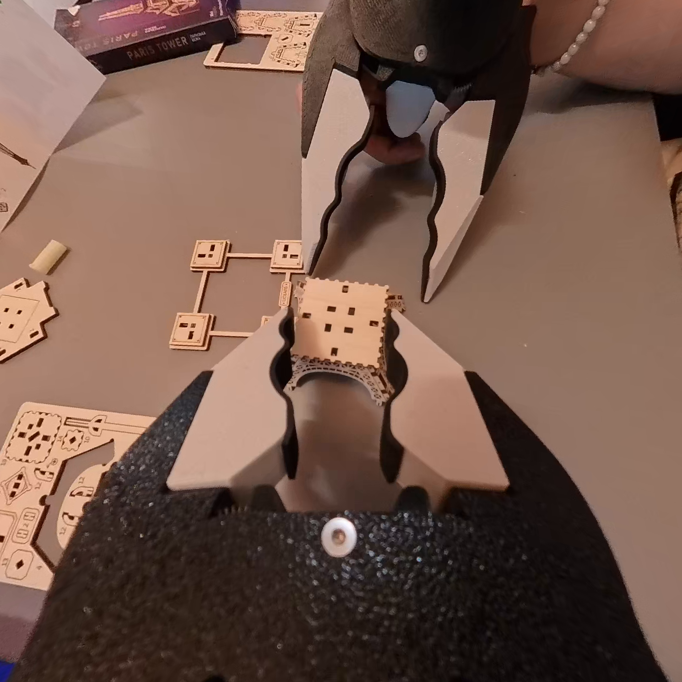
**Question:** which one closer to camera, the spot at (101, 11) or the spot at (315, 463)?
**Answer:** The spot at (315, 463)

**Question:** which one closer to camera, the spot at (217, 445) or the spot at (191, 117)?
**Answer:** The spot at (217, 445)

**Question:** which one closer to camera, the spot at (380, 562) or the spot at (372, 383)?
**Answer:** The spot at (380, 562)

